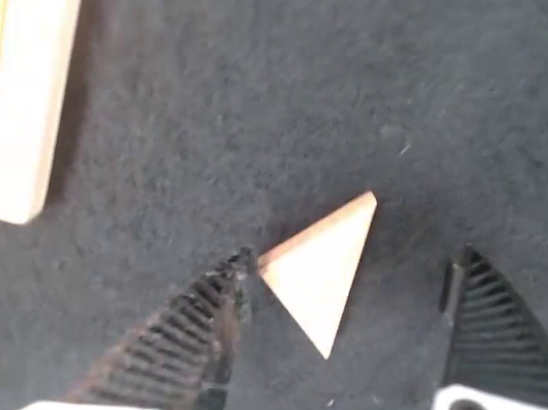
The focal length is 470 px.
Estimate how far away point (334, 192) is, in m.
0.120
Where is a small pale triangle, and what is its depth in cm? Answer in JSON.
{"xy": [318, 273], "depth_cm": 12.3}
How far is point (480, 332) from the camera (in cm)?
9.0
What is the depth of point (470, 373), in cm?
8.2
